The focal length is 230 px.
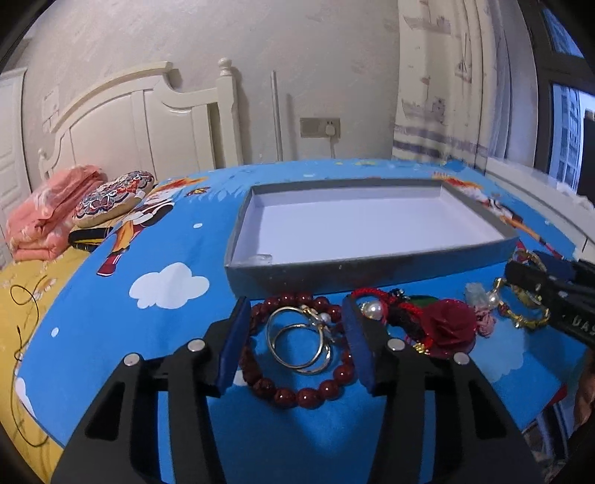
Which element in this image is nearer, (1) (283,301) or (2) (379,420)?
(2) (379,420)

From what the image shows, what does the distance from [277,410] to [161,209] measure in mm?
350

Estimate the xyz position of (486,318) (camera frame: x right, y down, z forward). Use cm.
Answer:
(13.0, 5.0, 11.0)

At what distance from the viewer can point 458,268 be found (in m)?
0.166

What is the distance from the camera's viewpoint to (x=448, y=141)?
1.958ft

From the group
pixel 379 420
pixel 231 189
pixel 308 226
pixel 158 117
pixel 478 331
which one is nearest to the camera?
pixel 379 420

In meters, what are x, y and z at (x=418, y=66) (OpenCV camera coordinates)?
(0.417, -0.609, 0.518)

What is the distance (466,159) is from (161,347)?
76.0 centimetres

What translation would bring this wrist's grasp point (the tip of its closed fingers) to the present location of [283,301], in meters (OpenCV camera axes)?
(-0.009, 0.004, 0.023)

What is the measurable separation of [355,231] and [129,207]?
2.342 feet

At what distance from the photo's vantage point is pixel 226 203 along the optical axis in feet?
1.094

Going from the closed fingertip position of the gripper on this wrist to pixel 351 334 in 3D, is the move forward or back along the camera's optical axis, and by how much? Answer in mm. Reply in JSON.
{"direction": "back", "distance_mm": 34}

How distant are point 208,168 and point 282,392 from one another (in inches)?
39.58

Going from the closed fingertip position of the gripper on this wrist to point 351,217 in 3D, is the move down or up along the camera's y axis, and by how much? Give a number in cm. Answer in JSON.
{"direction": "up", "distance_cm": 6.6}

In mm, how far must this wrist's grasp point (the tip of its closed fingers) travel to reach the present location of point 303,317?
23

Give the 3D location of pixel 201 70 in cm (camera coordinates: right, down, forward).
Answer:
(-41.6, -76.4, 72.4)

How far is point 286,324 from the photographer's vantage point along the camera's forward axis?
0.477 feet

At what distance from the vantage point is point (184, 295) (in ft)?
0.559

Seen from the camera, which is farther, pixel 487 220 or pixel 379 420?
pixel 487 220

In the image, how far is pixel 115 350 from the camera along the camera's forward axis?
11.8 centimetres

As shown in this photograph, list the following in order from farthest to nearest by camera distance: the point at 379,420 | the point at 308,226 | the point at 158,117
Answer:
the point at 158,117
the point at 308,226
the point at 379,420

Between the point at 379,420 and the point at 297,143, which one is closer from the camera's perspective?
the point at 379,420

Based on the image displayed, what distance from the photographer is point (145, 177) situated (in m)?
0.686

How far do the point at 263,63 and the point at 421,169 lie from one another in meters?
0.778

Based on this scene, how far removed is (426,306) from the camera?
0.428ft

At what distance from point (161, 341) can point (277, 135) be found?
0.874 m

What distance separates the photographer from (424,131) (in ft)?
2.013
